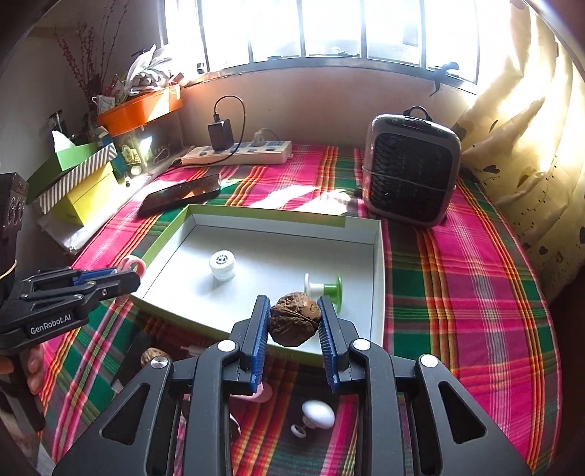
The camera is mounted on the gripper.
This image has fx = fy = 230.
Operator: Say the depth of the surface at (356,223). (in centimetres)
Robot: 23.3 centimetres
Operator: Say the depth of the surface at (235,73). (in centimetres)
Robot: 45.0 centimetres
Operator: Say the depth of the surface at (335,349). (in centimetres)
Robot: 7.7 centimetres
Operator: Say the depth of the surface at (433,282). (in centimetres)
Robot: 20.3 centimetres
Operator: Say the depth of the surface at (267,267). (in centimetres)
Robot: 23.5 centimetres
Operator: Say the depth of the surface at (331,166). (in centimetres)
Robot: 40.8 centimetres
